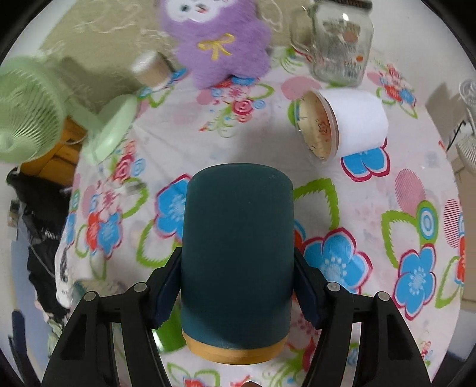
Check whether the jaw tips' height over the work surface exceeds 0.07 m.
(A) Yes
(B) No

(B) No

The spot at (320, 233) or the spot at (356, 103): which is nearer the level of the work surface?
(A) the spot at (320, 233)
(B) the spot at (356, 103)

(A) the spot at (320, 233)

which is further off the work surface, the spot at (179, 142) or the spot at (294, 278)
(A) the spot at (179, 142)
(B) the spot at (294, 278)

(B) the spot at (294, 278)

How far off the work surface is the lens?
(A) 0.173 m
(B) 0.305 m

(A) 0.173 m

